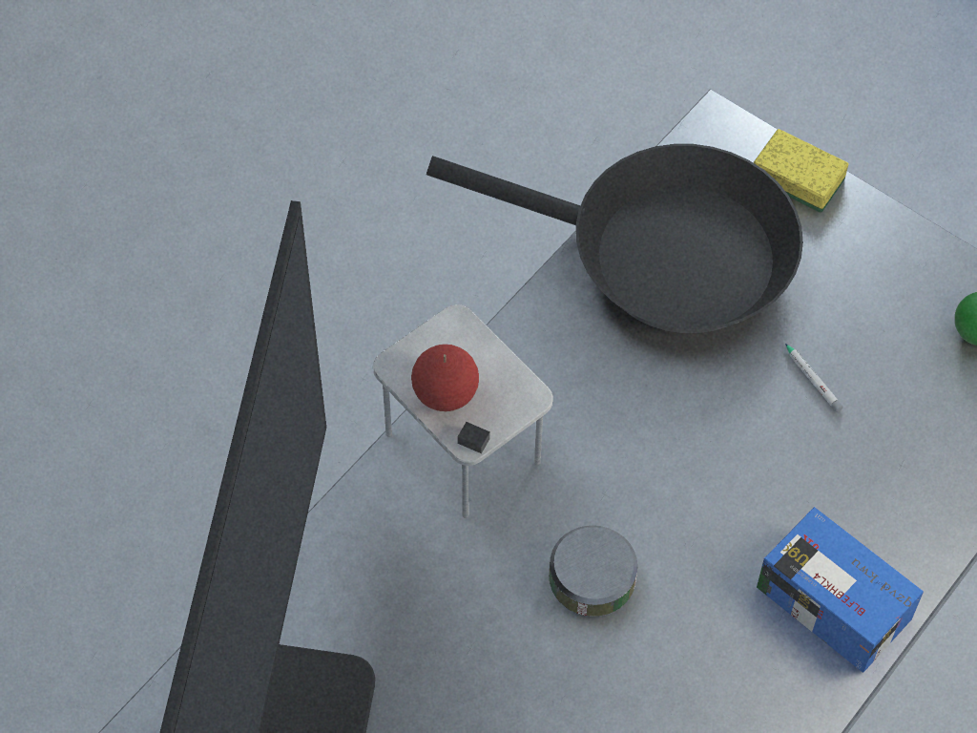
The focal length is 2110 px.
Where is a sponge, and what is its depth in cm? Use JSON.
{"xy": [802, 169], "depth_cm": 229.2}
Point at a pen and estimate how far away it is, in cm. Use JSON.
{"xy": [815, 379], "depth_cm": 217.4}
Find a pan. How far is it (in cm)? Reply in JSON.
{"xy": [673, 233], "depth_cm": 227.5}
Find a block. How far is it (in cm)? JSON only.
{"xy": [473, 437], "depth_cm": 198.0}
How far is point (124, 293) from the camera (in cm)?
306.6
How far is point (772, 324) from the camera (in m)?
2.22
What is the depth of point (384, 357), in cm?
204.1
